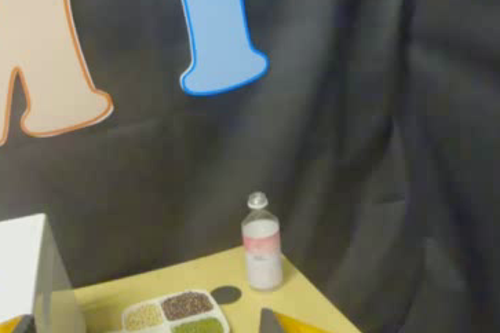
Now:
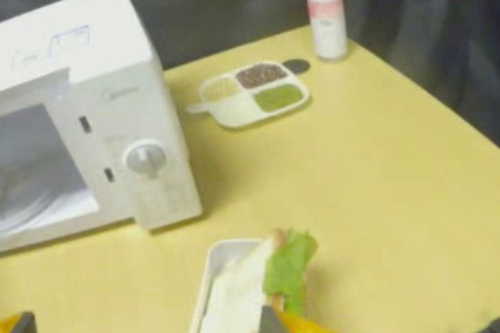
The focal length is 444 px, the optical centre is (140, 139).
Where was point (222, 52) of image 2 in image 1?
[156, 271]
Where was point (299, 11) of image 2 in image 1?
[237, 237]
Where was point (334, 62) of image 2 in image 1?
[265, 292]
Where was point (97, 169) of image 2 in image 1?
out of view
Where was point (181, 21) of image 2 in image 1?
[113, 237]
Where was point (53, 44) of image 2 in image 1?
out of view
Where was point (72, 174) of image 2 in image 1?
out of view
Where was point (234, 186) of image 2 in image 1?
out of view
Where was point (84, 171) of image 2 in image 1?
out of view
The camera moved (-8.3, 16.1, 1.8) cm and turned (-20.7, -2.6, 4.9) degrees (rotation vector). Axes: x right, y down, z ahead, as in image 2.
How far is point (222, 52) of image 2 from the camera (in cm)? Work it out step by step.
Match in image 1: (156, 271)
Lens distortion: too large to triangulate
Estimated depth ≈ 84.4 cm
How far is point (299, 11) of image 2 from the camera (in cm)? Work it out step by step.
Match in image 1: (237, 237)
Lens distortion: too large to triangulate
Estimated depth ≈ 81.0 cm
